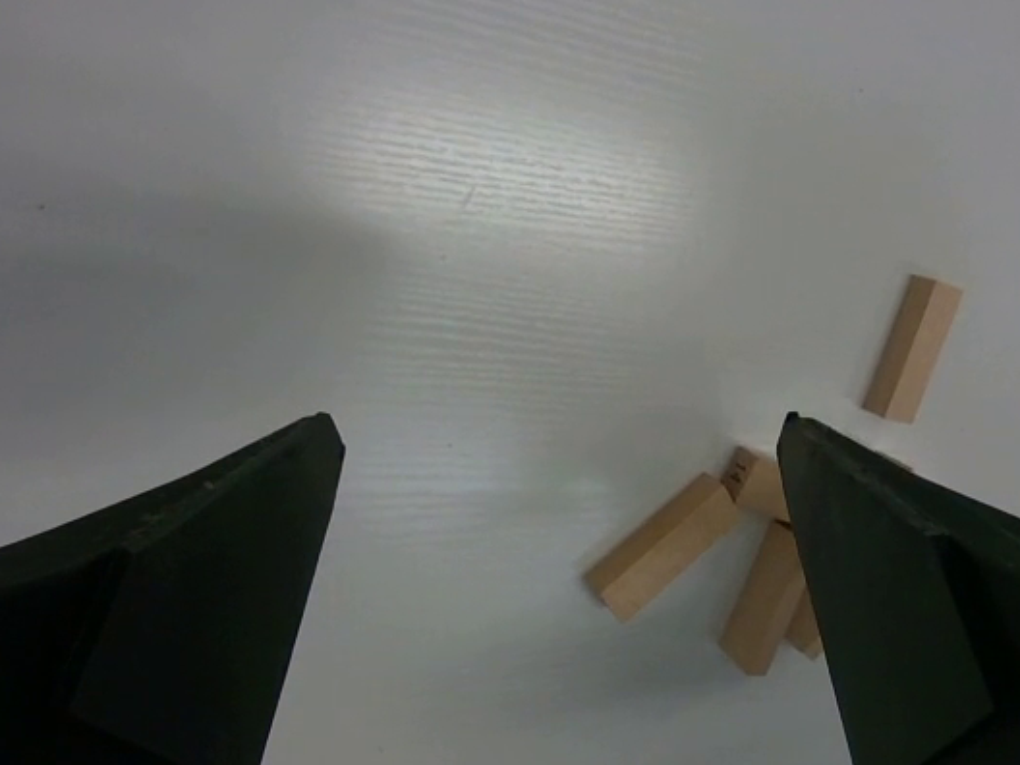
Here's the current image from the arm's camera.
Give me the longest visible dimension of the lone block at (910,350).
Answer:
around 2.9 inches
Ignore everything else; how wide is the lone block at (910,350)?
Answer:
around 1.1 inches
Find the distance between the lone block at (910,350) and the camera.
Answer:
around 15.1 inches
